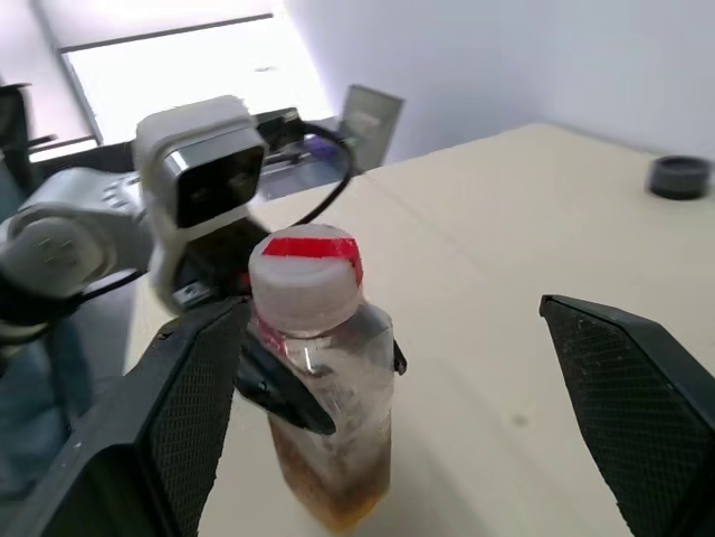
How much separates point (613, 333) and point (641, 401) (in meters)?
0.01

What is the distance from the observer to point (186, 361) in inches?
2.72

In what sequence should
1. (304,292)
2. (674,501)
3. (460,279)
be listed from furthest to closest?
(460,279)
(304,292)
(674,501)

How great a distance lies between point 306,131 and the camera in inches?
8.15

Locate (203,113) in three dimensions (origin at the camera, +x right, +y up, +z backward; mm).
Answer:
(-54, 59, -164)

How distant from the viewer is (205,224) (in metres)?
0.19

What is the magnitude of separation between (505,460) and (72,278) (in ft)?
0.96

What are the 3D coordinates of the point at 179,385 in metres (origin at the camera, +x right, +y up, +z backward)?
(-0.026, -0.017, -0.066)

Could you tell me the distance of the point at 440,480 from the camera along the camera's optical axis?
27.4 cm

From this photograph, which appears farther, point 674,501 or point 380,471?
point 380,471

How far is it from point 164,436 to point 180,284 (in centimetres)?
15.5

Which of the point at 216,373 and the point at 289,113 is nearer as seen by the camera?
the point at 216,373

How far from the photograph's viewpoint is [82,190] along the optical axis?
259mm

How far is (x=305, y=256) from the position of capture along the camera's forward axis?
5.81 inches

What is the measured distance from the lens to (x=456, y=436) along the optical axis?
298 mm

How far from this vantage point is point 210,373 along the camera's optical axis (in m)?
0.08

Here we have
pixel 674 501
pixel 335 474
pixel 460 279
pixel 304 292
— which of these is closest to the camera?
pixel 674 501

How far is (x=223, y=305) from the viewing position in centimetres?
9.1

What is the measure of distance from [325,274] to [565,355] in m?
0.07

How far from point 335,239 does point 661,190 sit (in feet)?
1.74

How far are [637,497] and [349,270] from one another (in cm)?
9.6

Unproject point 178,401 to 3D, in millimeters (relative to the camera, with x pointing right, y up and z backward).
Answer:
(-25, -19, -65)

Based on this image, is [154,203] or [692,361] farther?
[154,203]
